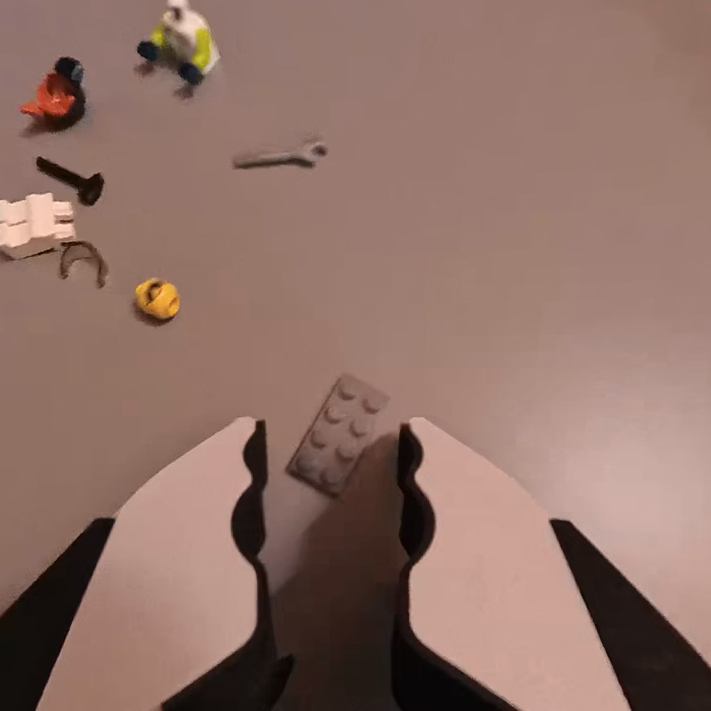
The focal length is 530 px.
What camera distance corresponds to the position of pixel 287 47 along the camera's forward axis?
20.3cm

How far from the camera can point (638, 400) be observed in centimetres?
15.6

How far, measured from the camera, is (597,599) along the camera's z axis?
7.3cm

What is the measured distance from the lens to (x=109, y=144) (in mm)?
188

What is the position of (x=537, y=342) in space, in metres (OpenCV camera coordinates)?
(0.054, -0.001, 0.162)

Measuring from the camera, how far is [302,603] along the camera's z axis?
0.433ft

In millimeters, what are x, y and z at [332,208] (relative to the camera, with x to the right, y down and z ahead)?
(-8, -43, 180)

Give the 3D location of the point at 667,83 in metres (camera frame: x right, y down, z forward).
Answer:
(0.101, -0.083, 0.197)

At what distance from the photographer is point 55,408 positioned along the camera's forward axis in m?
0.153

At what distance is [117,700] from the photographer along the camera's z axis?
0.182 ft

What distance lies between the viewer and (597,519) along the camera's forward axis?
0.142 metres

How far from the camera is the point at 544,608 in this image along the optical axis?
7.1 cm
